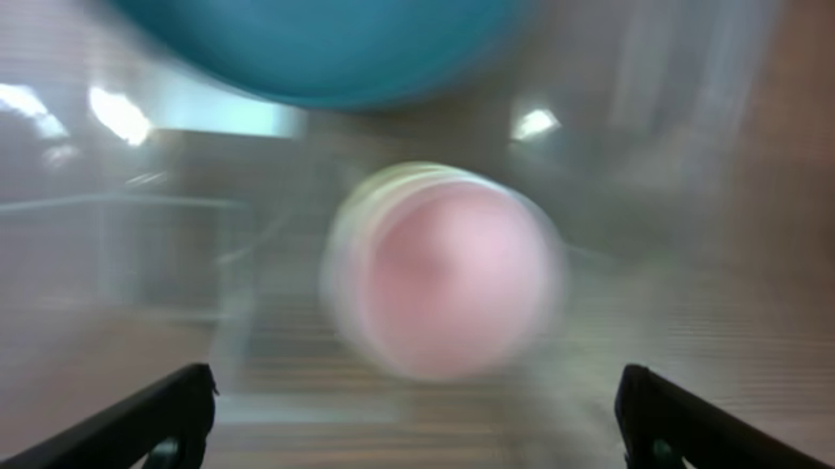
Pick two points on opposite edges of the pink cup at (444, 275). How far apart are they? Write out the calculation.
Physical span ≈ 16.4 cm
Opposite edges: (330, 247), (556, 304)
Apparent span = √((556 − 330)² + (304 − 247)²) = 233 px
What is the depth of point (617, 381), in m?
0.33
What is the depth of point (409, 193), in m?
0.14
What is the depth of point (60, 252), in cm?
24.7
